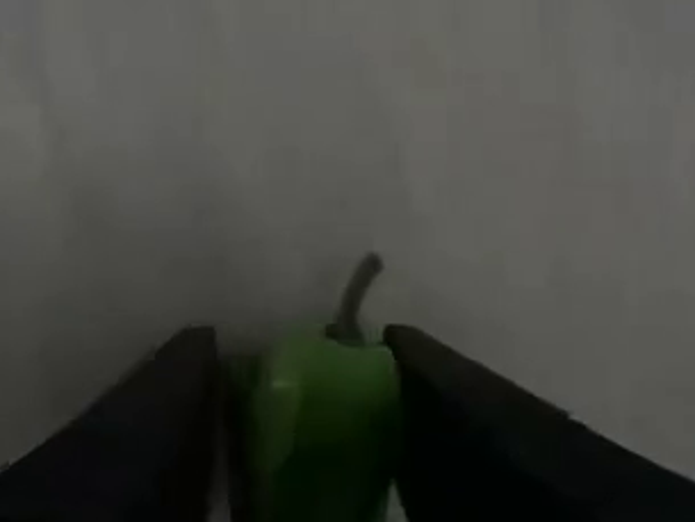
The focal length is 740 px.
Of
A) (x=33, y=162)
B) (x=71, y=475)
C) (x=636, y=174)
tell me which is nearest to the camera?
(x=71, y=475)

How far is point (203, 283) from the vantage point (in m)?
0.10

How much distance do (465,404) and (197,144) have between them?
0.153ft

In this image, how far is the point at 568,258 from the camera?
11.1cm

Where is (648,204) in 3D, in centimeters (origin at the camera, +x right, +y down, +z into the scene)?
(4.3, -0.8, 11.5)

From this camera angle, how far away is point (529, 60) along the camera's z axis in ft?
0.36

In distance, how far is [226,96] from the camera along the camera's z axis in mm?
96

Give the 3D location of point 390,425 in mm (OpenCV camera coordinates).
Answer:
(5, 20, 95)

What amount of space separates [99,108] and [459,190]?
0.05 m

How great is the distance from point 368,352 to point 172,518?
36 millimetres

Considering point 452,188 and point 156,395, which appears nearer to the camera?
point 156,395

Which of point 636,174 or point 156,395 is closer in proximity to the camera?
point 156,395

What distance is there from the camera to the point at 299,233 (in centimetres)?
10.0

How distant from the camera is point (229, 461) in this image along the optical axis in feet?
0.35

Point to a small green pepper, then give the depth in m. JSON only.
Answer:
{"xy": [311, 441], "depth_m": 0.092}

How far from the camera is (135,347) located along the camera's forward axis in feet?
0.32

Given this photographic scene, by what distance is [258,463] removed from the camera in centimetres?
9.3
